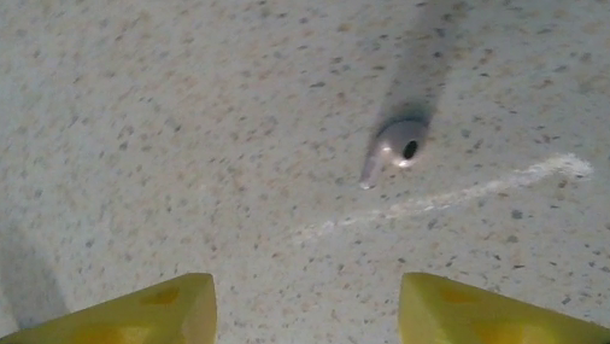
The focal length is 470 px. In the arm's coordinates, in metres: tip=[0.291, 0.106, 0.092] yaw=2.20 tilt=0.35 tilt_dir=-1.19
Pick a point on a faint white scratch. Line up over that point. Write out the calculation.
Faint white scratch: at (455, 194)
Going straight down, the gripper lands at: (380, 146)
Gap right in the picture ≈ 0.026 m
Gap up in the picture ≈ -0.019 m
Picture right, in the arm's axes = (cos(yaw), sin(yaw)) = (cos(2.20), sin(2.20)) = (-0.589, 0.808)
Picture up, in the arm's axes = (-sin(yaw), cos(yaw)) = (-0.808, -0.589)
Move = gap right · picture right + gap up · picture up = 0.026 · (-0.589, 0.808) + (-0.019) · (-0.808, -0.589) = (0.000, 0.032) m
New position = tip + move = (0.291, 0.106) + (0.000, 0.032) = (0.291, 0.138) m
Length of the move = √(0.000² + 0.032²) = 0.032 m
Lined up already (within 0.02 m)? 0.032 ≥ 0.02, so no
